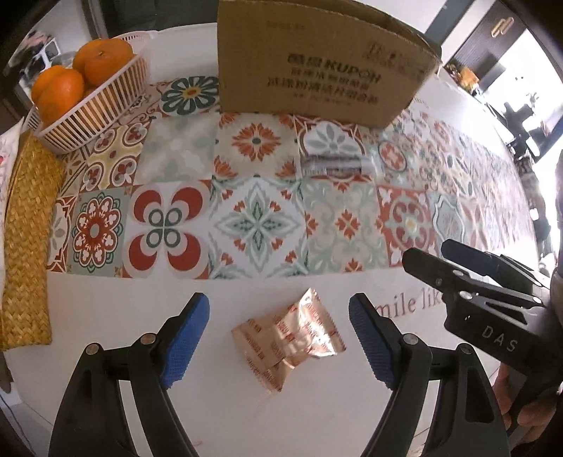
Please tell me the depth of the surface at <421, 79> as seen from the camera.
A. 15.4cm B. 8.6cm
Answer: A. 15.4cm
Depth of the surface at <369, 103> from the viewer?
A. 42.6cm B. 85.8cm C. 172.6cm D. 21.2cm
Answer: D. 21.2cm
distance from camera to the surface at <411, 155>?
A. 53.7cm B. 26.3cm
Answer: B. 26.3cm
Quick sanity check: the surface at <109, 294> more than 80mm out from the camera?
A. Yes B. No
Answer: A. Yes
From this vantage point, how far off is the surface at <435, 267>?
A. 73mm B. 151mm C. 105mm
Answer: C. 105mm
